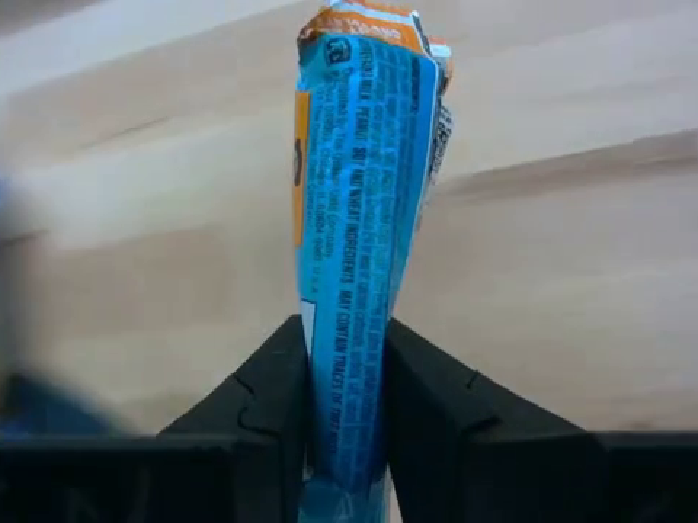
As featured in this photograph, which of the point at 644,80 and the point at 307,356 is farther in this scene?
the point at 644,80

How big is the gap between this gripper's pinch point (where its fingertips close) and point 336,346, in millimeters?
30

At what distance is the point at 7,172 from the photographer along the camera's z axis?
221mm

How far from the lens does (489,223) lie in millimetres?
180

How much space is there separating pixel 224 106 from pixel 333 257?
0.483 ft

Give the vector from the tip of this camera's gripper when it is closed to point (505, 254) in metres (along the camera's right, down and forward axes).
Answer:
(0.057, -0.020, 0.069)

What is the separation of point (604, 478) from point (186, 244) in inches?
7.42

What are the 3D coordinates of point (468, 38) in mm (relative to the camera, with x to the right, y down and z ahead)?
(45, -84, 183)

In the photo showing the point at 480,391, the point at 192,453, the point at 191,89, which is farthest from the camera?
the point at 191,89

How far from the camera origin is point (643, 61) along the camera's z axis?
0.17 metres

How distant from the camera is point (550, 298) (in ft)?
0.58

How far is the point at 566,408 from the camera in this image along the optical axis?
0.17 m

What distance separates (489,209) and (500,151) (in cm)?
2.2

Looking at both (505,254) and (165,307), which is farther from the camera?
(165,307)

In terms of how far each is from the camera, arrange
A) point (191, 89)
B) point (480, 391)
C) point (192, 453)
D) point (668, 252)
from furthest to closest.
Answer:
point (191, 89) > point (668, 252) > point (480, 391) > point (192, 453)

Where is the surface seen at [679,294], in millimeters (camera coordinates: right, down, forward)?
(110, 11, 169)

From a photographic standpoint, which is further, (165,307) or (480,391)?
(165,307)

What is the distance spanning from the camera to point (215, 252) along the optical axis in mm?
200

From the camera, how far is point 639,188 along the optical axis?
6.76 inches

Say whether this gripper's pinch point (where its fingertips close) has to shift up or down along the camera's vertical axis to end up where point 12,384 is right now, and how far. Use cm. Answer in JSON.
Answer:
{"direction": "down", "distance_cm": 4.3}

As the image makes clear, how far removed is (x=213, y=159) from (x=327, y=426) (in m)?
0.15

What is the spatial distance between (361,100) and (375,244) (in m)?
0.02

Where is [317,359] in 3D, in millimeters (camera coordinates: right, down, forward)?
(-5, 17, 81)

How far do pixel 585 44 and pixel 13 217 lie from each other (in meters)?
0.26

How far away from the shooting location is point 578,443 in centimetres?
4.4

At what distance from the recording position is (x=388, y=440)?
3.60 inches

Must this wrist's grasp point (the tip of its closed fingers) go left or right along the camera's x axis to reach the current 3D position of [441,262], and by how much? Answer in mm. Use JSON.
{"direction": "right", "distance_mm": 34}
